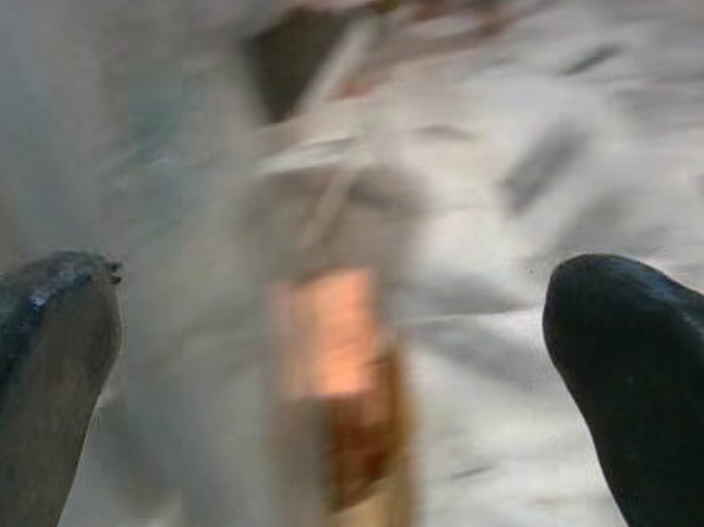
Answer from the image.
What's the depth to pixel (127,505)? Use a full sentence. The range from the camera to pixel (127,505) is 306 millimetres.
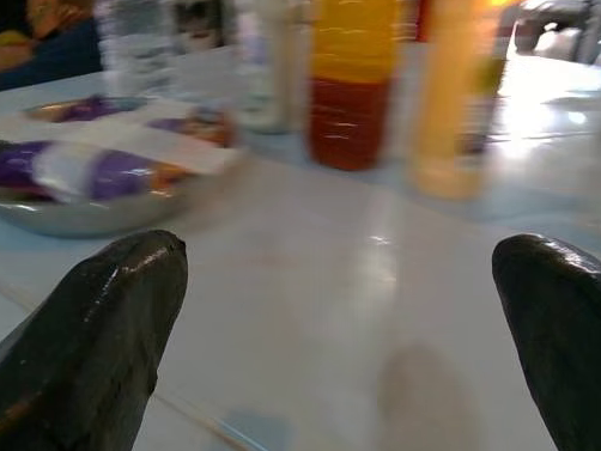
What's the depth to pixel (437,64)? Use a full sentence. The range from the camera to pixel (437,64) is 289 millimetres.
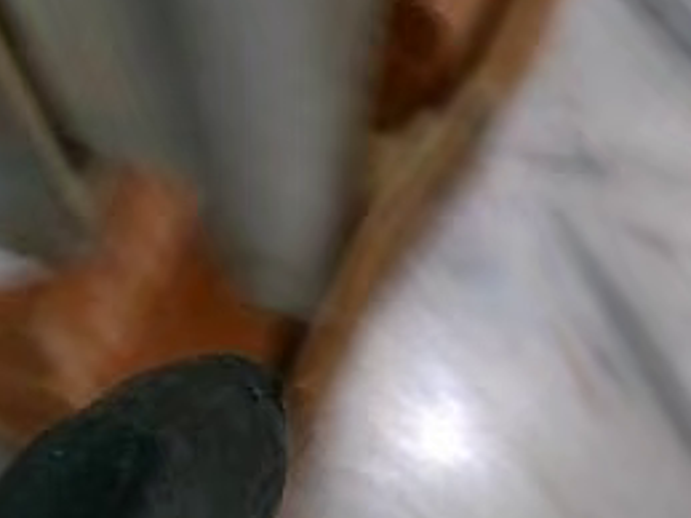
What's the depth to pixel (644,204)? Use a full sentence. The range from the camera to pixel (644,204) is 890 millimetres.
